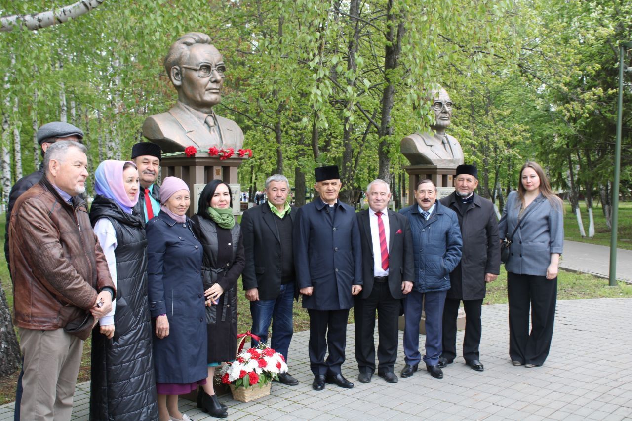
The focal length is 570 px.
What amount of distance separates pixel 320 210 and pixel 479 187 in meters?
28.0

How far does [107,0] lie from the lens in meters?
8.38

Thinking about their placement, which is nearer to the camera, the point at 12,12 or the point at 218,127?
the point at 218,127

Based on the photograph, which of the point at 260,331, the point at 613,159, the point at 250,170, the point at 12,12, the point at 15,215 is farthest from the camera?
the point at 250,170

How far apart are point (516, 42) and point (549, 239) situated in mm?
4158

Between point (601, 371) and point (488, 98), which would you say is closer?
point (601, 371)

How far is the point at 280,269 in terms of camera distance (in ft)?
16.5

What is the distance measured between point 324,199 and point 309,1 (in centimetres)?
242

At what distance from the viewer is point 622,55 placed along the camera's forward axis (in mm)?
10891

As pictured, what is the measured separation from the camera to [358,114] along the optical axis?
12602 mm

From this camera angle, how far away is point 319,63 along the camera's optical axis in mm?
6730

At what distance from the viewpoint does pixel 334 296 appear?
494cm

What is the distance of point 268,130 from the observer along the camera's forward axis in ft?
46.3

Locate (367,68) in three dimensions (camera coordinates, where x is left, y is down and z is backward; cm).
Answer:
(-112, -312, -1253)

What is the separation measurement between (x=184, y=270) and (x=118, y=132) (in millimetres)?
12479

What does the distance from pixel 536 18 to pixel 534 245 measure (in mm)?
8894

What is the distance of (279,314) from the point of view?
522cm

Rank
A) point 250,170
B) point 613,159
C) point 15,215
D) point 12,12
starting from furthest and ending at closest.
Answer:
point 250,170, point 613,159, point 12,12, point 15,215

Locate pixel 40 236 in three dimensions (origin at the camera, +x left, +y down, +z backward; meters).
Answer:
(1.48, 0.14, -3.06)

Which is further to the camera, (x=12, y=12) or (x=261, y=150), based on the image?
(x=261, y=150)

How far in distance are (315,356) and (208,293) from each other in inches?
52.2

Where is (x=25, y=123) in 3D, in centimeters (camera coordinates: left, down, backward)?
(795, -238, -1565)

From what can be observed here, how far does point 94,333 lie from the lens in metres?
3.61
